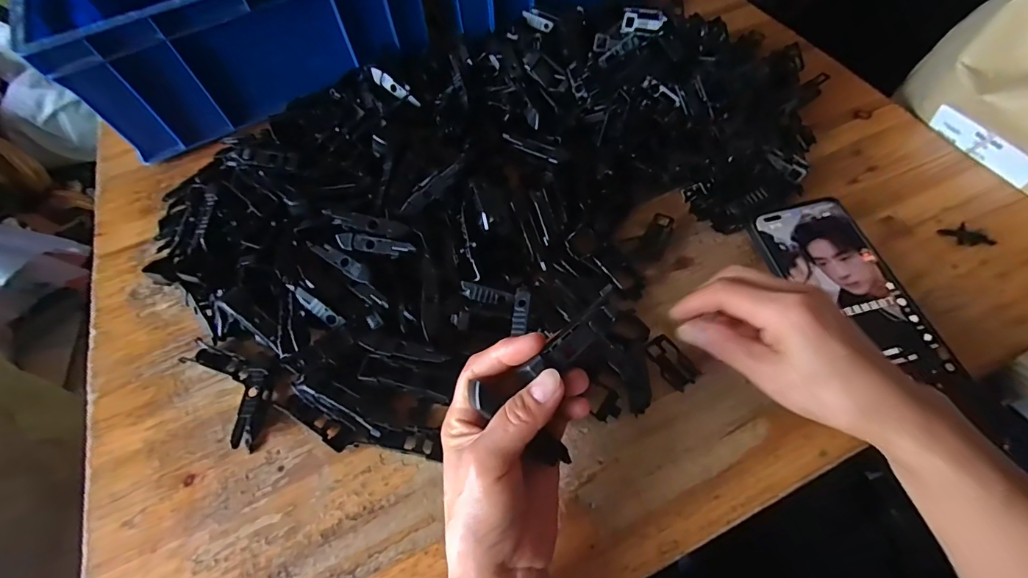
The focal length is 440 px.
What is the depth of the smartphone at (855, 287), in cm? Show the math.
Opposite edges: (802, 202), (941, 388)
Real span across the line of sight ≈ 17.0 cm
Span in the image = √((941 − 802)² + (388 − 202)²) = 232 px
Distance from the camera = focal length × real span / span in the image = 440 × 17.0 / 232 = 32.2 cm
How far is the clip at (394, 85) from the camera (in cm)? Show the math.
Opposite edges: (369, 70), (420, 104)
Real span across the line of sight ≈ 5.9 cm
Span in the image = √((420 − 369)² + (104 − 70)²) = 61 px
Distance from the camera = focal length × real span / span in the image = 440 × 5.9 / 61 = 42.6 cm
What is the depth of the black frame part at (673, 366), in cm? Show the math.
Opposite edges: (650, 339), (692, 383)
Real span across the line of sight ≈ 4.4 cm
Span in the image = √((692 − 650)² + (383 − 339)²) = 61 px
Distance from the camera = focal length × real span / span in the image = 440 × 4.4 / 61 = 31.7 cm
